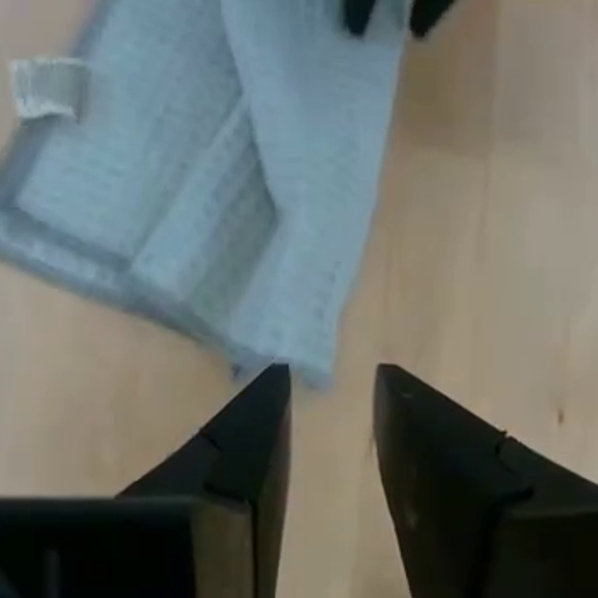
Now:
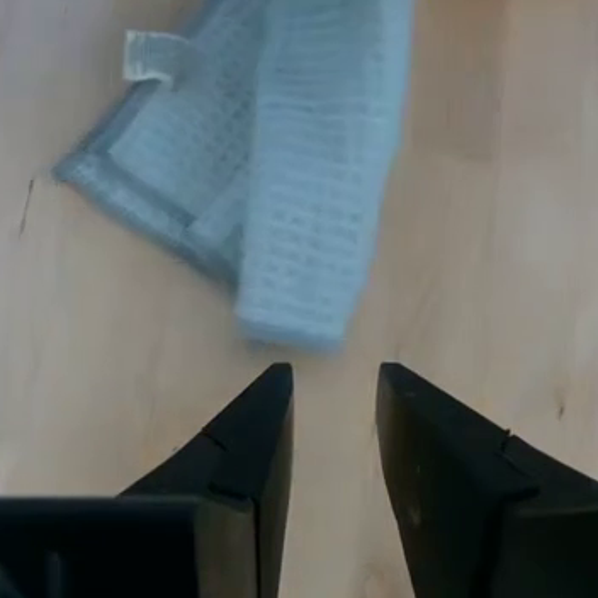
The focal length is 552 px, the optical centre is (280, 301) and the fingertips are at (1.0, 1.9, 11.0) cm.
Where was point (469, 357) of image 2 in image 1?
[464, 364]
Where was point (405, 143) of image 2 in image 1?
[391, 150]
